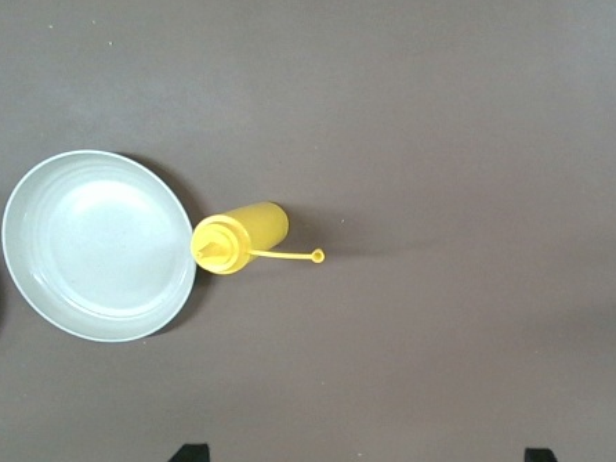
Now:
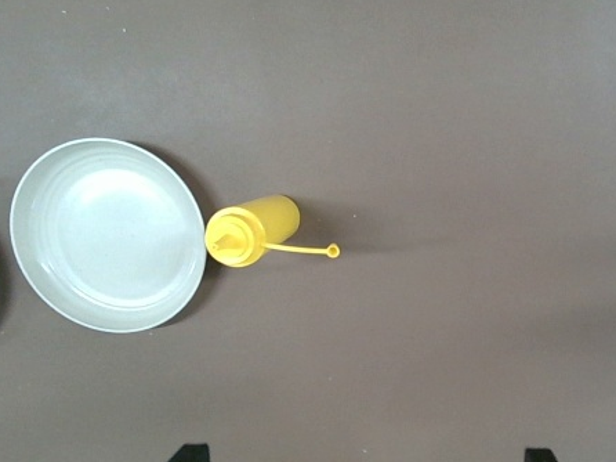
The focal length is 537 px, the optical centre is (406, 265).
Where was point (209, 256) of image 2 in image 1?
[197, 264]
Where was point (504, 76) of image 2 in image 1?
[487, 78]
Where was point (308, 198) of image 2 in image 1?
[297, 204]
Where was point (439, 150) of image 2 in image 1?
[425, 153]
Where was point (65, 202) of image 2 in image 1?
[56, 214]
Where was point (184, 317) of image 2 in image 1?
[176, 325]
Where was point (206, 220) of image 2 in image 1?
[193, 229]
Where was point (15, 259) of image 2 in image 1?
[8, 272]
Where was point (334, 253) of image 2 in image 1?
[319, 258]
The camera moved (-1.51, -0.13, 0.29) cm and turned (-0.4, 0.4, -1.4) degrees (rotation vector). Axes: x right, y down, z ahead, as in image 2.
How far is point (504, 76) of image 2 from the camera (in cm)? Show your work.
In image 1: (487, 78)
Lens distortion: small
With the camera's turn undone = (487, 78) rotated by (0.4, -0.4, 1.4) degrees = (488, 76)
Shift in x = 488 - 504 = -16 px
Pixels from centre = 488 - 406 = 82 px
Depth = (focal length * move right - pixels from centre * move ahead) / shift = (537 * (-1.51) - 82 * 0.29) / (-16) = (-810.87 - 23.78) / (-16) = -834.65 / (-16) = 52.2 cm
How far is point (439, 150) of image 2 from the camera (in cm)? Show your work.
In image 1: (425, 153)
Lens distortion: small
With the camera's turn undone = (425, 153) rotated by (0.4, -0.4, 1.4) degrees = (424, 150)
Shift in x = 424 - 439 = -15 px
Pixels from centre = 424 - 406 = 18 px
Depth = (focal length * move right - pixels from centre * move ahead) / shift = (537 * (-1.51) - 18 * 0.29) / (-15) = (-810.87 - 5.22) / (-15) = -816.09 / (-15) = 54.4 cm
